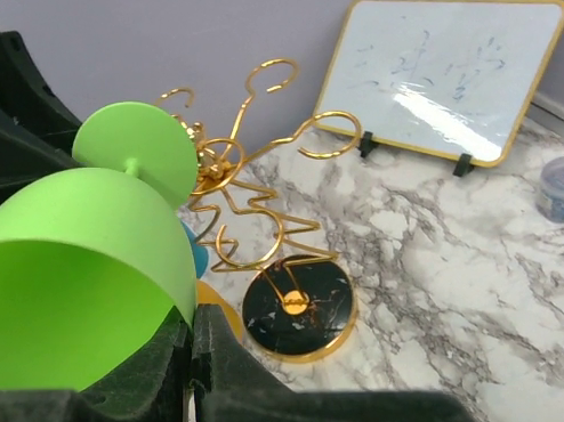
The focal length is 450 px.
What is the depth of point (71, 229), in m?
0.12
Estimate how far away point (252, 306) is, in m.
0.62
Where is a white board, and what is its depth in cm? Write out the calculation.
Location: (443, 76)
Edge pixels: (335, 50), (534, 89)
Size in pixels = √((534 - 335)² + (89 - 50)²) = 203 px
Actual size ≈ 29.4 cm
Depth = focal length · actual size / size in pixels = 450 · 29.4 / 203 = 65.2 cm
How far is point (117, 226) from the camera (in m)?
0.13
